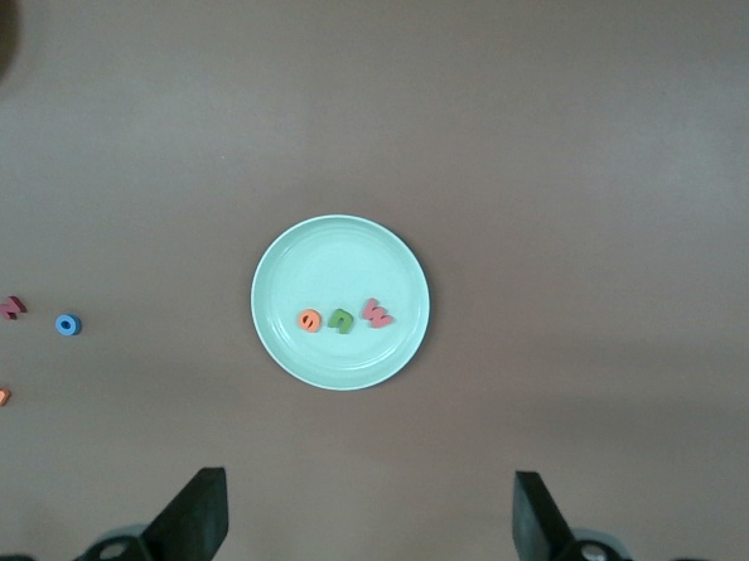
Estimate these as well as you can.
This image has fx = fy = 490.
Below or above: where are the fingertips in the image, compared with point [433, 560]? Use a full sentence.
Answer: In the image, the fingertips are above point [433, 560].
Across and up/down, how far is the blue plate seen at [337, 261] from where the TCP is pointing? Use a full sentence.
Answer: The gripper is lined up with the blue plate once it moves 6.4 cm to the left and 6.3 cm up.
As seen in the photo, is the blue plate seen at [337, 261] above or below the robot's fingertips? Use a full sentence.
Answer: The blue plate seen at [337, 261] appears above the robot's fingertips in the photo.
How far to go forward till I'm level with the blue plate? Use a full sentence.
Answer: Moving straight along its axis, the tool tip reaches the level of the blue plate after 40.0 cm.
